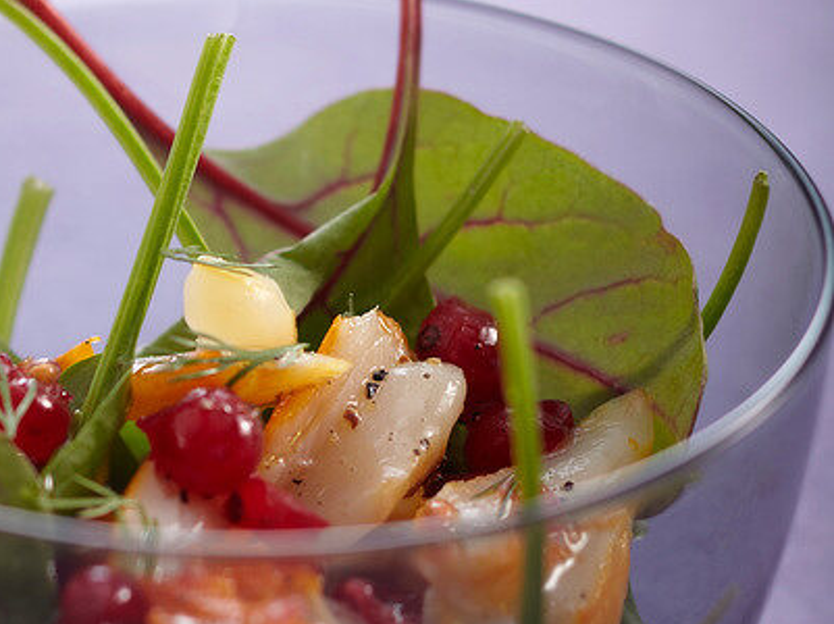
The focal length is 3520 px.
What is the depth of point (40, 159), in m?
0.415
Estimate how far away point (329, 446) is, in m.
0.349
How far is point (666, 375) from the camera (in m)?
0.365
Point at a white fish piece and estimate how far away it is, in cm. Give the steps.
Position in the image: (365, 425)
Edges: (306, 506), (414, 360)
Size in pixels = sqrt((414 - 306)**2 + (506 - 360)**2) = 182 px
Actual size ~ 1.8 cm
Distance from the camera = focal length * actual size / size in pixels = 3520 * 1.8 / 182 = 34.8 cm
